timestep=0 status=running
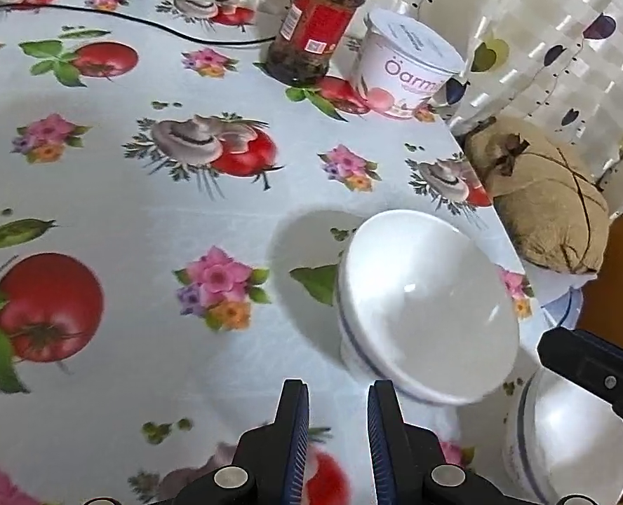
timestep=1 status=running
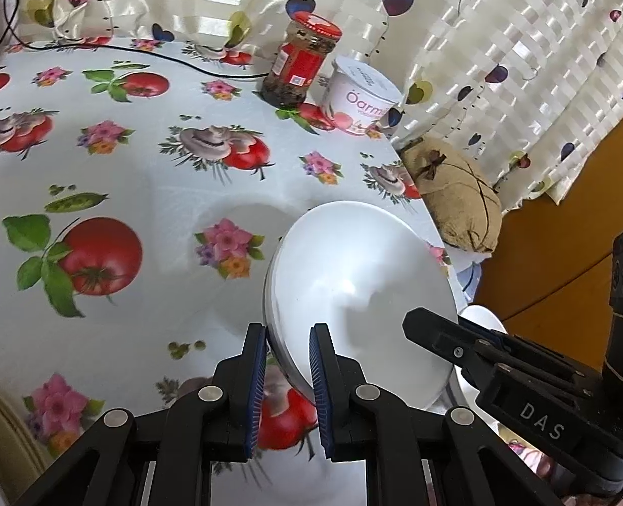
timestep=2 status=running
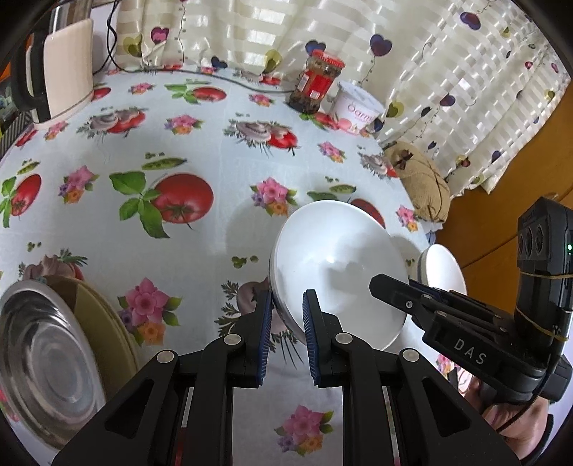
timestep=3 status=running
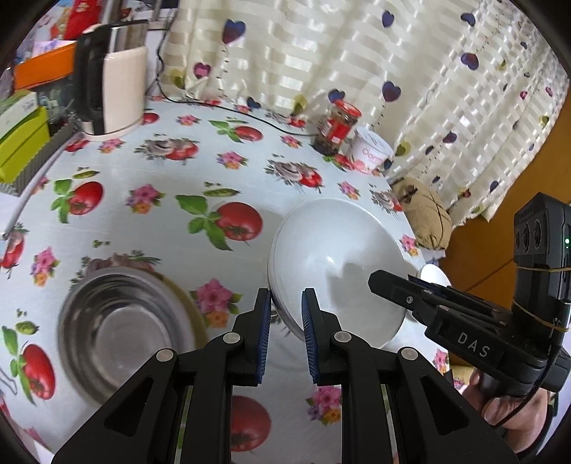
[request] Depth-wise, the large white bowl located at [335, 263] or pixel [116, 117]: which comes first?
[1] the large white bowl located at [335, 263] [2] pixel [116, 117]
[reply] [1]
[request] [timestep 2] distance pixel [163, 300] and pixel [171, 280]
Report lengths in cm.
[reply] 1.9 cm
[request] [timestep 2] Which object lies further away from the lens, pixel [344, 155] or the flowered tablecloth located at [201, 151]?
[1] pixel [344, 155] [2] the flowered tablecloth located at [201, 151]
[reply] [1]
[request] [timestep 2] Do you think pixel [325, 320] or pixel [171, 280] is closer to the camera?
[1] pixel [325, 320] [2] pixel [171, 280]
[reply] [1]
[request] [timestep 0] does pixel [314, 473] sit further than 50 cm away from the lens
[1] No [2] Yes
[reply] [1]
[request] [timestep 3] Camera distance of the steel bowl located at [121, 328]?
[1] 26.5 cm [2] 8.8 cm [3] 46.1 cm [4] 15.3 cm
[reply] [4]
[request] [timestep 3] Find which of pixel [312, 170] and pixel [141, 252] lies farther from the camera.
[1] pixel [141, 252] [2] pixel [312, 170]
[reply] [2]
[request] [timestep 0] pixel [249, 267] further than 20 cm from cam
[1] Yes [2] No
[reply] [1]
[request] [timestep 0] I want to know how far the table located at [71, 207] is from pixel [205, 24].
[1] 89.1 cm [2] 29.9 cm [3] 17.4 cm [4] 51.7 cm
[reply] [2]
